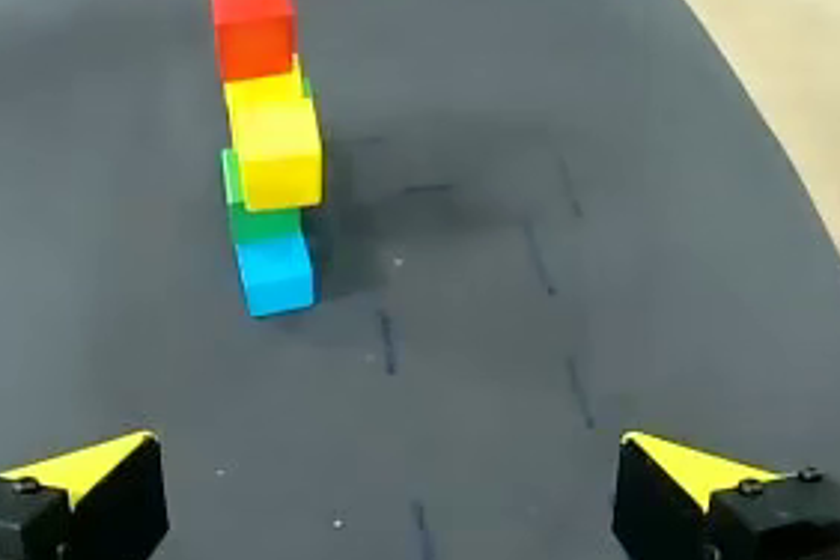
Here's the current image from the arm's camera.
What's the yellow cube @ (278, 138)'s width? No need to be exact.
0.03 m
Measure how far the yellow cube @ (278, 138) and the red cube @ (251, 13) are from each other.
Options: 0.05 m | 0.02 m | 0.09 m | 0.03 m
0.05 m
